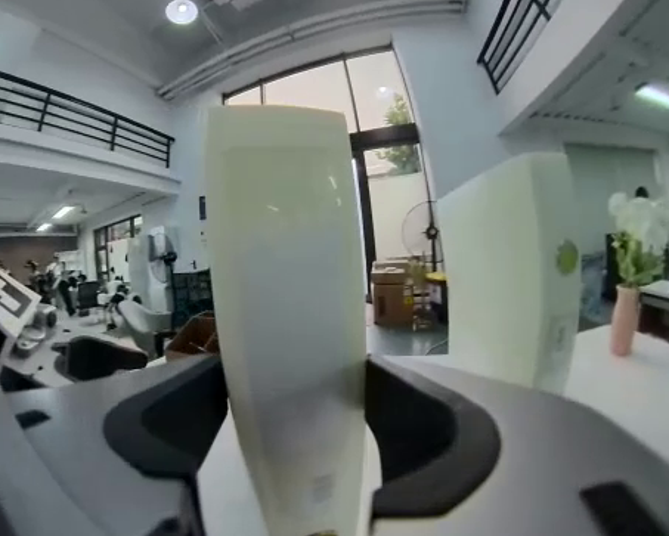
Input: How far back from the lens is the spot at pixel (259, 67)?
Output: Roughly 3.03 metres.
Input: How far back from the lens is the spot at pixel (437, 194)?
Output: Roughly 2.94 metres.
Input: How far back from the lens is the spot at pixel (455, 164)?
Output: Roughly 2.82 metres.
